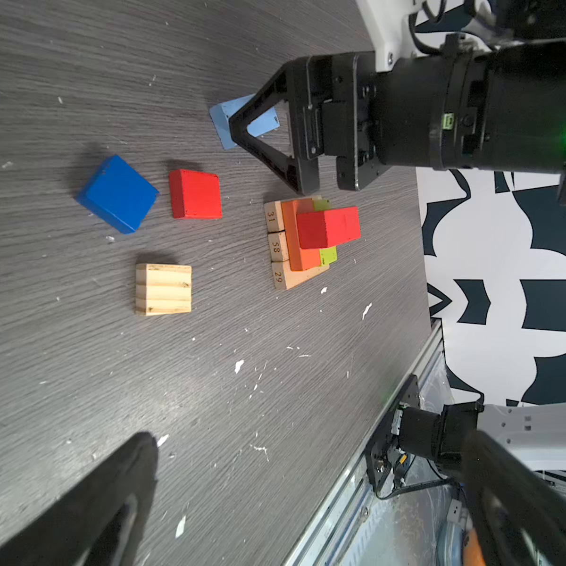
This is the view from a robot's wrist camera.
1. Estimate the distance from the fingertips to the dark blue cube at (117, 195). Report lengths in centimetres. A rough figure will do. Spell it out.
Sixteen centimetres.
2. gripper to the red cube at (192, 185) move?? left right up down fwd back
Report lengths in centimetres. A rough figure will do. Spell it out.
Left seven centimetres, then up four centimetres, then forward fifteen centimetres.
